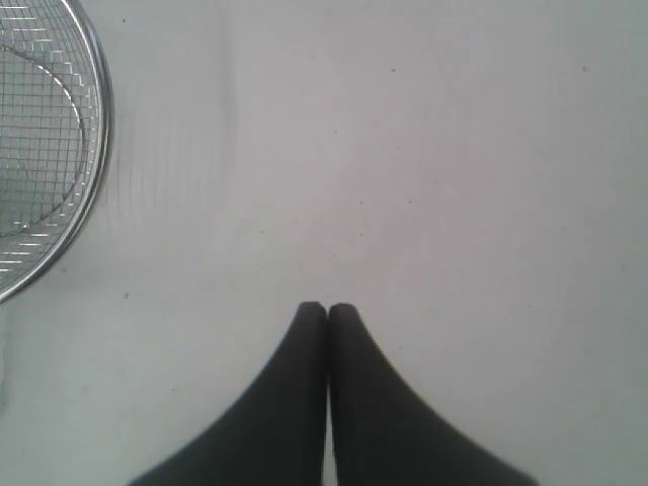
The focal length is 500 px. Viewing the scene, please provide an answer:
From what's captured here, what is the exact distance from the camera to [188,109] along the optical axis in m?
0.302

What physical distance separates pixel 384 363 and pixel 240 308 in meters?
0.216

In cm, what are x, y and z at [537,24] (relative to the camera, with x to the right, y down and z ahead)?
(12.0, -11.1, 28.4)

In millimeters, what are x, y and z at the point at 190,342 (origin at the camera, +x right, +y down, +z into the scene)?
(-79, 72, 297)

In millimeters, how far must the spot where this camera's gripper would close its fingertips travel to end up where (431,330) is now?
177

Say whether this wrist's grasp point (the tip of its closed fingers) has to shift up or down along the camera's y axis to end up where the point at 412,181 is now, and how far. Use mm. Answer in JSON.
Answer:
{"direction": "up", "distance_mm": 57}

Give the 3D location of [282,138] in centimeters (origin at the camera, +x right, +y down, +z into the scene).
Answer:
(-2.4, -4.9, 29.6)

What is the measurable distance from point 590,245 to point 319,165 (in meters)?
0.157

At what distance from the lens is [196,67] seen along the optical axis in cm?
30.2

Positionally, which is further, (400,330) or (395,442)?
(400,330)

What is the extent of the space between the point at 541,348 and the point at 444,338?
5.2cm

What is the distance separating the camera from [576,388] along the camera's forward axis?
0.905 feet

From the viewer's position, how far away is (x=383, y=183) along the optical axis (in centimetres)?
28.9

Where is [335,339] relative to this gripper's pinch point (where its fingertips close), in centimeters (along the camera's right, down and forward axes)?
(0.1, -1.1, -2.3)

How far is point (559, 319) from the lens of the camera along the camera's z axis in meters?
0.278

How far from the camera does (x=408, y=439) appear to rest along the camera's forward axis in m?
0.066

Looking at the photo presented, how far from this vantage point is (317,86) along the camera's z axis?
29.5cm

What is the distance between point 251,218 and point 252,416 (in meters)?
0.228

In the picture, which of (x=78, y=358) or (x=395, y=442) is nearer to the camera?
(x=395, y=442)

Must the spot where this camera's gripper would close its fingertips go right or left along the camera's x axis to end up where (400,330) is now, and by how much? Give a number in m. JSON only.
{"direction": "right", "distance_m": 0.042}

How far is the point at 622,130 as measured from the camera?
0.911ft

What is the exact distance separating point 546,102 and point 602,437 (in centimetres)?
18.6

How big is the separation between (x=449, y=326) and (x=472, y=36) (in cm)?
16.5

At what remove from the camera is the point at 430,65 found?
0.289 m

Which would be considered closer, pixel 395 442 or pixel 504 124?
pixel 395 442
